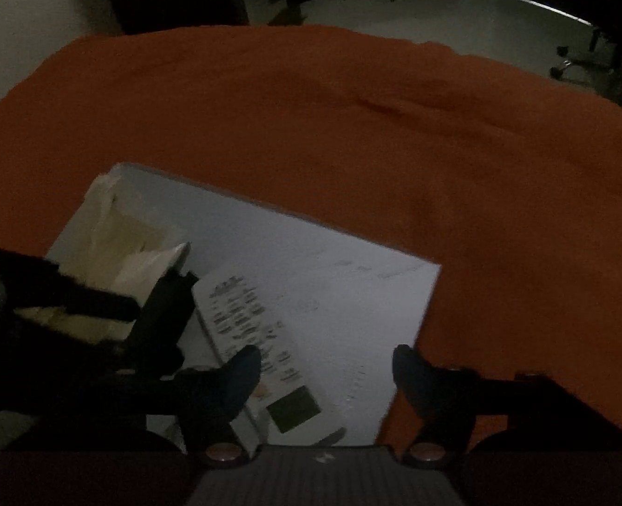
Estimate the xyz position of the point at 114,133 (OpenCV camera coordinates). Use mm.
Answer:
(-310, -191, 457)

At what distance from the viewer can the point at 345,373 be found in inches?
8.02

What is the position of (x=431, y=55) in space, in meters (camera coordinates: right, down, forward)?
(0.171, -0.295, 0.426)

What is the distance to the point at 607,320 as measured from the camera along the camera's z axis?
0.202m

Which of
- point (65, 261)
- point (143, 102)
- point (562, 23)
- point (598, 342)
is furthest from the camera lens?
point (562, 23)

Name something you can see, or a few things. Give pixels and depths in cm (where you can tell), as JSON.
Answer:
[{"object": "white tray", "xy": [351, 291], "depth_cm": 23.1}, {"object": "white remote", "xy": [253, 329], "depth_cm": 22.1}, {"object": "cream tissue pack", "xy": [114, 245]}]

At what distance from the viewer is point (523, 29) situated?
4.586ft

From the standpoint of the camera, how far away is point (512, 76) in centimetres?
38.0

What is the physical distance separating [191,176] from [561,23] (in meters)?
2.576

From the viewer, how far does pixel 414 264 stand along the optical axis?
23.9 centimetres

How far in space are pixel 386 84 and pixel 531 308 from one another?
0.320 metres

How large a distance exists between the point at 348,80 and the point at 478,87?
17.2 cm

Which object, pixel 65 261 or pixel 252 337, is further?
pixel 65 261

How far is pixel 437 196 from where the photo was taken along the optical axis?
0.969ft

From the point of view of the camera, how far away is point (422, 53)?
1.415ft

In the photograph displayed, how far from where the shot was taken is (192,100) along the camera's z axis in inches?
17.93

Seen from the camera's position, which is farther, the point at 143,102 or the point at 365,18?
the point at 365,18

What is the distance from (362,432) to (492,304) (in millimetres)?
135
